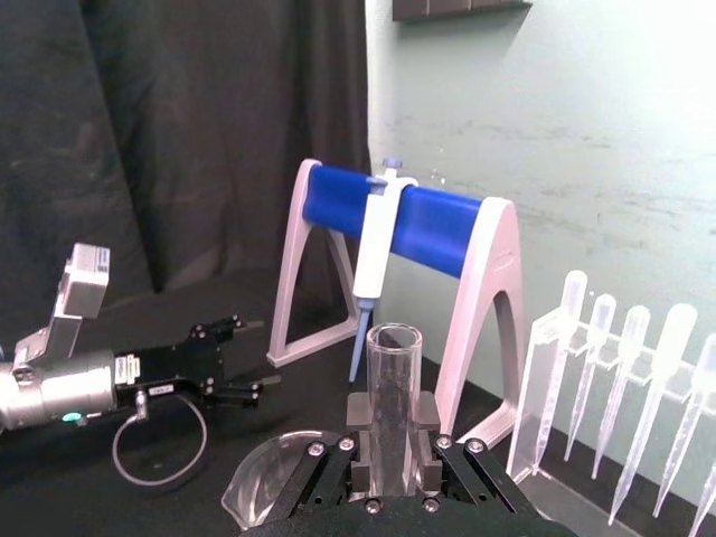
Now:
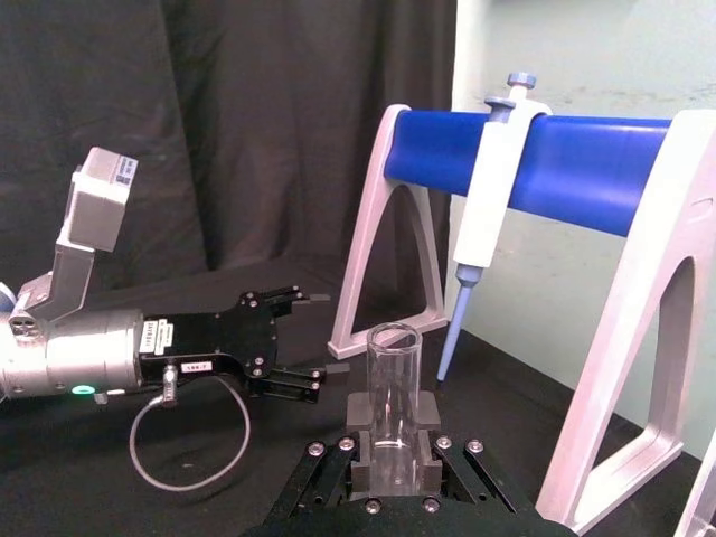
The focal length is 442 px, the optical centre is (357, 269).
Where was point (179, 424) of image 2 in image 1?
[146, 434]
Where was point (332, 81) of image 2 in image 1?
[258, 116]
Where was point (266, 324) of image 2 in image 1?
[214, 351]
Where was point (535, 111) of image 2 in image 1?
[404, 184]
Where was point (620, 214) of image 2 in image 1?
[457, 263]
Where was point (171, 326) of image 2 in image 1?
[138, 359]
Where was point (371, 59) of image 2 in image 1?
[293, 95]
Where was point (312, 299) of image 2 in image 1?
[249, 326]
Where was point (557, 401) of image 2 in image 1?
hidden
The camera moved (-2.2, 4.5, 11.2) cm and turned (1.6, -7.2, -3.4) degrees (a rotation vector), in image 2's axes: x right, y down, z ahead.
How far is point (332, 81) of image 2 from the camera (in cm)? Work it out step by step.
Match in image 1: (258, 116)
Lens distortion: small
Without the rotation = (258, 116) rotated by (-1.6, 7.2, 3.4) degrees = (324, 129)
Shift in y = 129 − 81 = 48 px
Pixels from centre = 129 − 269 = -140 px
Depth = (focal length × move down − pixels from centre × move ahead) / shift = (442 × 4.5 − (-140) × 11.2) / 48 = (1989 − (-1568)) / 48 = 3557 / 48 = 74.1 cm
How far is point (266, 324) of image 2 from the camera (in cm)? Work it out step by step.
Match in image 1: (214, 351)
Lens distortion: small
Without the rotation = (214, 351) rotated by (-1.6, 7.2, 3.4) degrees = (268, 354)
Shift in y = 354 − 324 = 30 px
Pixels from centre = 354 − 269 = 85 px
Depth = (focal length × move down − pixels from centre × move ahead) / shift = (442 × 4.5 − 85 × 11.2) / 30 = (1989 − 952) / 30 = 1037 / 30 = 34.6 cm
